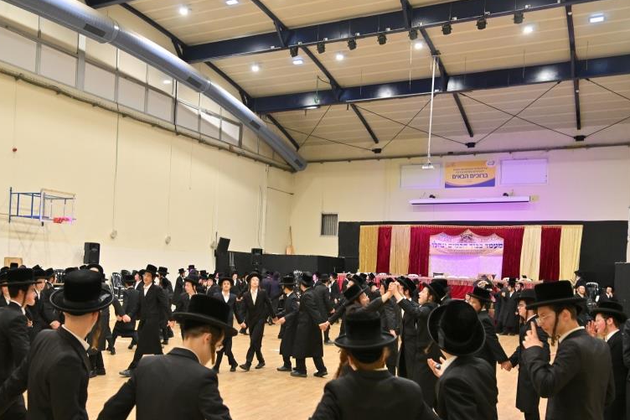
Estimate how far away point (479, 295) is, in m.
7.235
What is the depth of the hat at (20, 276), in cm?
495.0
